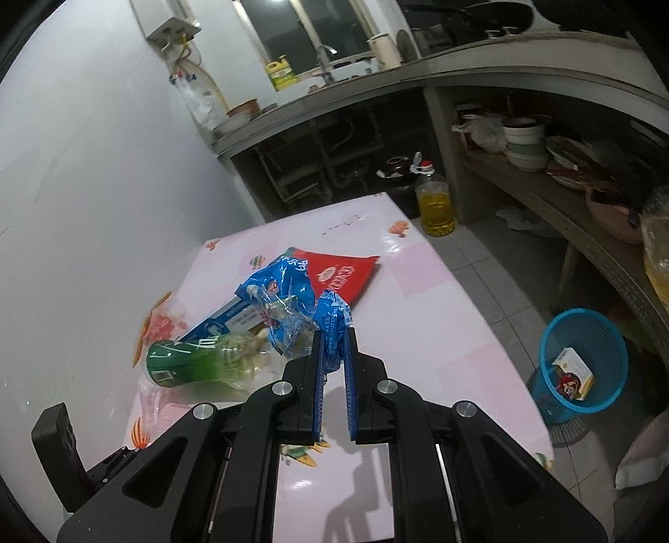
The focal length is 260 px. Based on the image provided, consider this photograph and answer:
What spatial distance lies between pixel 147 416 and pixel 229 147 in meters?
1.144

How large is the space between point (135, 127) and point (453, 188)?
127.8 centimetres

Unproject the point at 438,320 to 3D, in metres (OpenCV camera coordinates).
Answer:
(0.118, 0.049, 0.263)

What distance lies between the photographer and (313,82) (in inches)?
50.14

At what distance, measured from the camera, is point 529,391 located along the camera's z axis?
48.5 centimetres

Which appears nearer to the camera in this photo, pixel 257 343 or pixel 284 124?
pixel 257 343

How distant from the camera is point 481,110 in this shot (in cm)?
73.5

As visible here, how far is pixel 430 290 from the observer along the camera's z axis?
0.988 feet

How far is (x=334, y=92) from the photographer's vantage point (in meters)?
0.928

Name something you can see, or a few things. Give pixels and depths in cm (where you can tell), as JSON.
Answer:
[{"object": "bin", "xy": [581, 364]}, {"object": "counter", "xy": [460, 63]}, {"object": "pink table", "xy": [439, 330], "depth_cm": 25.3}]

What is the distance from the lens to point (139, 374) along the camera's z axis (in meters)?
0.417

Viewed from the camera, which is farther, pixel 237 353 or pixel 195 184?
pixel 195 184

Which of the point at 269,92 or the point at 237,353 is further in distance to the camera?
the point at 269,92

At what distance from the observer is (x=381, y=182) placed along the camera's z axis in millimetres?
1246

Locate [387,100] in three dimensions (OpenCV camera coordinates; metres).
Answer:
(0.304, -0.953, 1.142)

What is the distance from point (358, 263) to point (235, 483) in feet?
1.179

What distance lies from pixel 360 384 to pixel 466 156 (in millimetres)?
1063

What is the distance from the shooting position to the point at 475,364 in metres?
0.207
